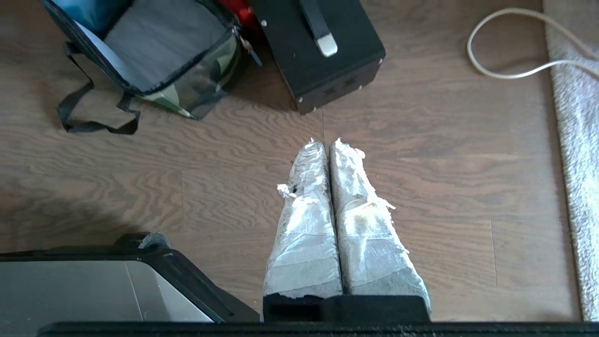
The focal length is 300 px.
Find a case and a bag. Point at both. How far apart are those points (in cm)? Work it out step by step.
Case: at (327, 61), depth ~ 48.9 cm
Bag: at (164, 42), depth ~ 65.4 cm
Difference across the image ~ 35.7 cm
Depth difference = 65.4 - 48.9 = 16.5 cm
Distance = sqrt(difference across the image**2 + depth difference**2) = sqrt(35.7**2 + 16.5**2) = 39.3 cm
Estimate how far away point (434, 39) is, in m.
0.622
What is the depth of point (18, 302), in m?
0.377
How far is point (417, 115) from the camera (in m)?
0.612
